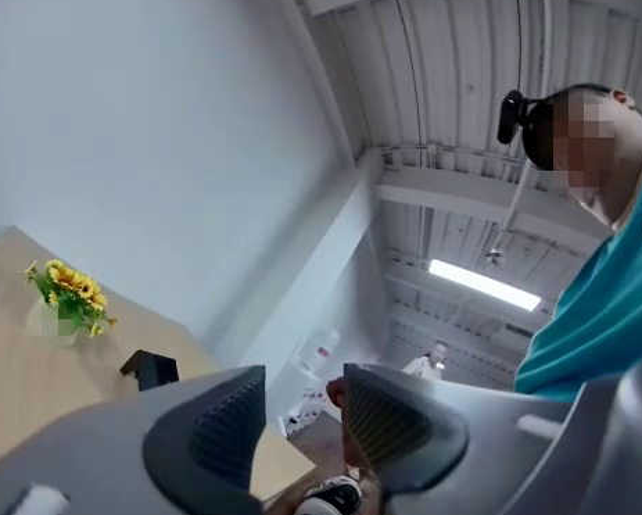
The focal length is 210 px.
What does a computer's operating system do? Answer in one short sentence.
It manages the computer's hardware and lets other programs run.
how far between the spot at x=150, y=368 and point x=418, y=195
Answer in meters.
2.01
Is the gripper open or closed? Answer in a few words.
The gripper is open.
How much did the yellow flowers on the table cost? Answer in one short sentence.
I can't tell the price of the flowers from the photo.
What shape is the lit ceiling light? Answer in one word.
Rectangular
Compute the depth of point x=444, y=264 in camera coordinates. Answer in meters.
1.92
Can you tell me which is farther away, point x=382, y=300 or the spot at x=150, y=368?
point x=382, y=300
